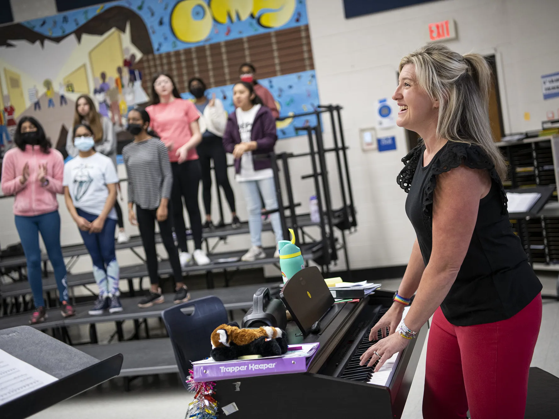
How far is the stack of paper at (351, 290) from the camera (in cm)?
197.9
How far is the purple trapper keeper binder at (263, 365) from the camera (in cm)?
132.6
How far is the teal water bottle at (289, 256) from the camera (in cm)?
183.8
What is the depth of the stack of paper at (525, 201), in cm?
406.6
